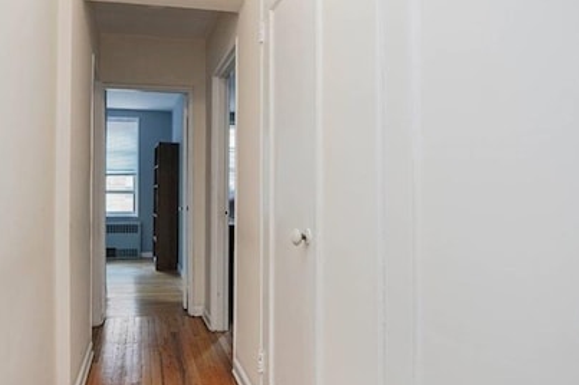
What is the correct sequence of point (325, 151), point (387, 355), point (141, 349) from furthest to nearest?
point (141, 349)
point (325, 151)
point (387, 355)

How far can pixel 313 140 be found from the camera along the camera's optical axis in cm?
169

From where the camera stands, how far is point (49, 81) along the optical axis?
7.13 feet

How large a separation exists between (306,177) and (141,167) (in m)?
7.22

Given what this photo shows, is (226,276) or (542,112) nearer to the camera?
(542,112)

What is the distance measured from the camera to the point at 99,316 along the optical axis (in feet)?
13.7

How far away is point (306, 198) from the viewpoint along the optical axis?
179cm

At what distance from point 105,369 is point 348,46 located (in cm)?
255

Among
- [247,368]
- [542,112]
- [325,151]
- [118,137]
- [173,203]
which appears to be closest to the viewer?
[542,112]

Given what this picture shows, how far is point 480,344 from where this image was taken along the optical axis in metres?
0.89

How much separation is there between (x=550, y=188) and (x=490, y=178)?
0.45 feet

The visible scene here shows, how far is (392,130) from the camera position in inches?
46.4

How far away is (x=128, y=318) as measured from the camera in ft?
14.4

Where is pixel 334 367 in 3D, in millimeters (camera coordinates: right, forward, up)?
(132, 1547, -524)

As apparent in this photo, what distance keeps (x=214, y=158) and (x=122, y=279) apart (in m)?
3.13

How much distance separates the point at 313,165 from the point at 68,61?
145 centimetres

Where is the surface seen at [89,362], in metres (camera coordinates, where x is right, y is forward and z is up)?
(-1.23, 3.11, -1.04)

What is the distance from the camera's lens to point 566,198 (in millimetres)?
704

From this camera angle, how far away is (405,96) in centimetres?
113

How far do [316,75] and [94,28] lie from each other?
2.53 m

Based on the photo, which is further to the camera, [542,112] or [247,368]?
[247,368]

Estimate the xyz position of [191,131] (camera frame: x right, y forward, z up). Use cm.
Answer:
(-85, 440, 53)

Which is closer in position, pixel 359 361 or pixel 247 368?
pixel 359 361
